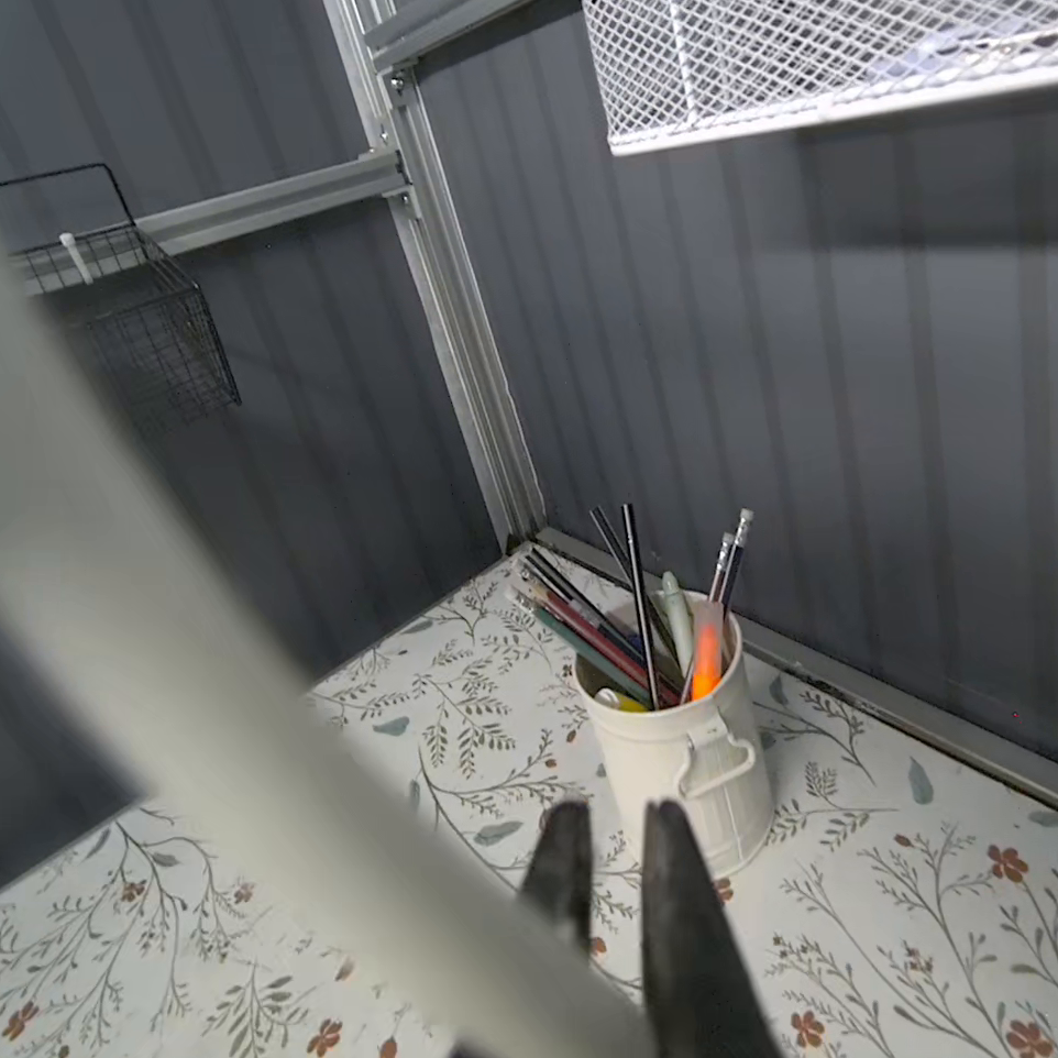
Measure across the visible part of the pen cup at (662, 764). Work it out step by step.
Actual size ≈ 8.2 cm
Edges: (609, 781), (757, 736)
Size in the image = √((757 − 609)² + (781 − 736)²) = 155 px
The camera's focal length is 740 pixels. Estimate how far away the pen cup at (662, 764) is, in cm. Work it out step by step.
Depth = focal length × actual size ÷ size in the image = 740 × 8.2 ÷ 155 = 39.1 cm
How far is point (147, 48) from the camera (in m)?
0.574
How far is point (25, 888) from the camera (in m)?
0.525
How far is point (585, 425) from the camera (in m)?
0.696
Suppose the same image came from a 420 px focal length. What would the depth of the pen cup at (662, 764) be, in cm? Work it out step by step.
Depth = focal length × actual size ÷ size in the image = 420 × 8.2 ÷ 155 = 22.2 cm
